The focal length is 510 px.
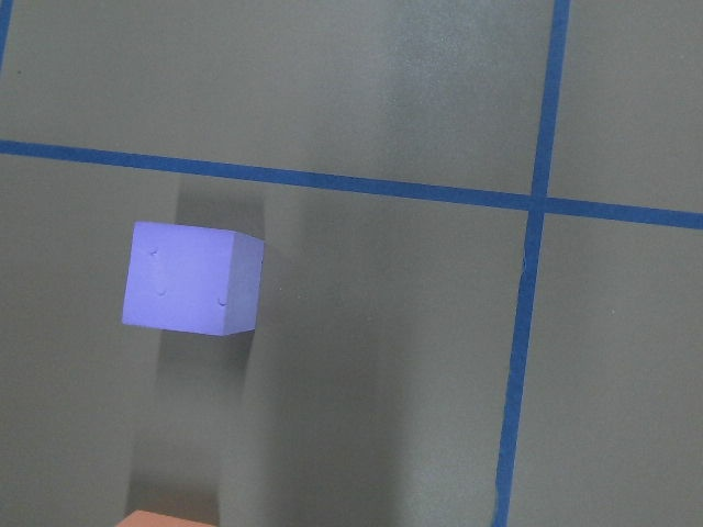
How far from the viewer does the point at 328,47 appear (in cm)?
34.9

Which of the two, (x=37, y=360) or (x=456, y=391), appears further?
(x=37, y=360)

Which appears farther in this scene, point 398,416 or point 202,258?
point 398,416

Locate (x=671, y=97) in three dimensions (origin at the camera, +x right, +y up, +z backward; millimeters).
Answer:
(204, 105, -322)

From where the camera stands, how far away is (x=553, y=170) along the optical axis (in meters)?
0.33

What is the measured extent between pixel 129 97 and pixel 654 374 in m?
0.40

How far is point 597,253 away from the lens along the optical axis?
1.057 ft

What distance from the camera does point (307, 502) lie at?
0.33 m

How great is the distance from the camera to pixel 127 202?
1.181 ft

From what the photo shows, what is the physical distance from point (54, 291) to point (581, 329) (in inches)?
14.24

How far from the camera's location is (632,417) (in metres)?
0.31

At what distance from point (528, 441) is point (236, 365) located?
7.74 inches

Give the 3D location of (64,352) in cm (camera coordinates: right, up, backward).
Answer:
(-20.4, -6.5, -35.9)

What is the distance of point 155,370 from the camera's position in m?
0.35

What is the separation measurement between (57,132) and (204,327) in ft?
0.67

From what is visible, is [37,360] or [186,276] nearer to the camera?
[186,276]

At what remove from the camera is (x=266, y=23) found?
1.166ft

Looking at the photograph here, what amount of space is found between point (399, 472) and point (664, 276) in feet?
0.69

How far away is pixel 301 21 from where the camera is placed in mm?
353

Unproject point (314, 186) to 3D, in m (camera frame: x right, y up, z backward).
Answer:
(-0.025, 0.051, -0.345)

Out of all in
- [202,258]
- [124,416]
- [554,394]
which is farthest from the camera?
[124,416]

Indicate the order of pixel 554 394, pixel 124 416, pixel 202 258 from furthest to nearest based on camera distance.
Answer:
1. pixel 124 416
2. pixel 554 394
3. pixel 202 258

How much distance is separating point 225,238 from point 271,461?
15.6cm
